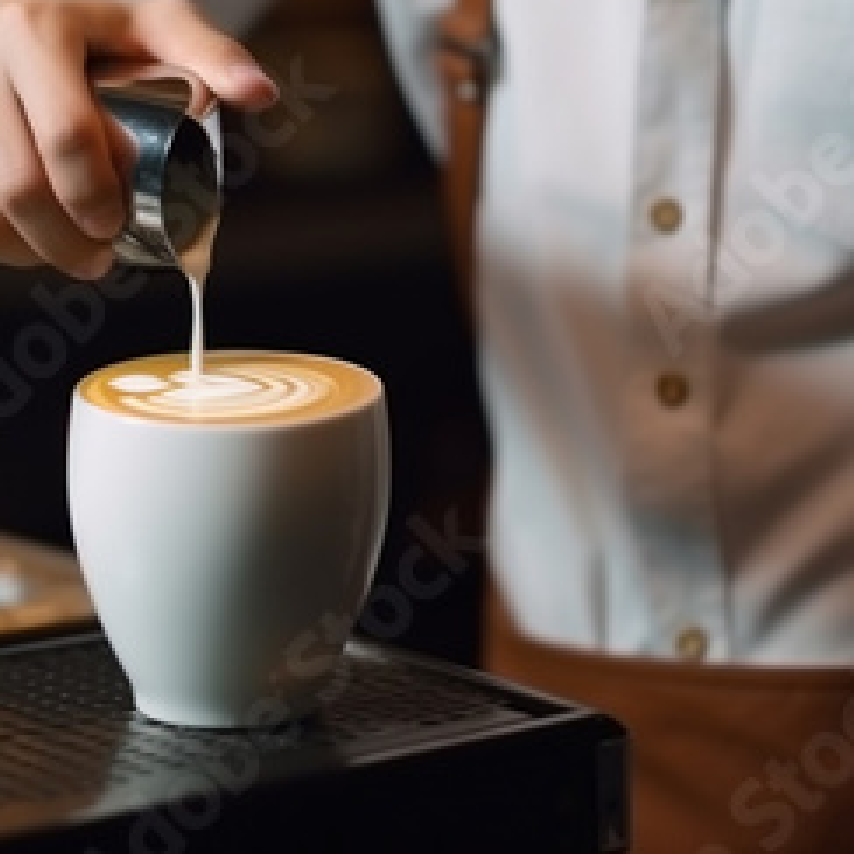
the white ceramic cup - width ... 0.09 meters.
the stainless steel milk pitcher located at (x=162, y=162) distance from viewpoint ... 1.35 meters.
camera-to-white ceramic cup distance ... 1.31 meters.
